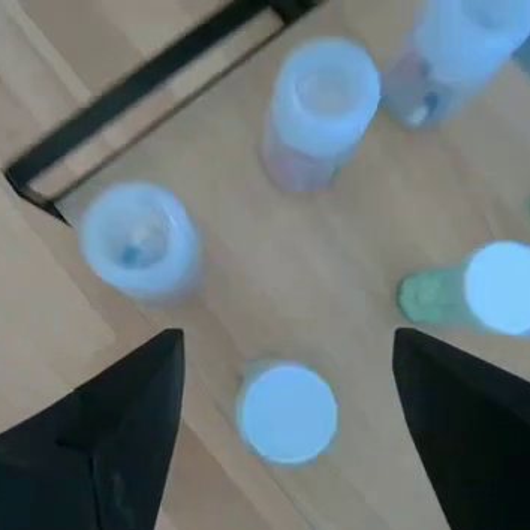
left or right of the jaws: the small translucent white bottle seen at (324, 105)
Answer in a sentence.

That's right.

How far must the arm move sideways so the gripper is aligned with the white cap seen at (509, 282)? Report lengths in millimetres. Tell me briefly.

Close to 66 mm right.

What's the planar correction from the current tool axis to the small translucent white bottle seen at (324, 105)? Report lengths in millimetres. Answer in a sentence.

Shift 14 mm right and 50 mm up.

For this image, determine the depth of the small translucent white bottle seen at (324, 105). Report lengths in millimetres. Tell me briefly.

Looks like 146 mm.

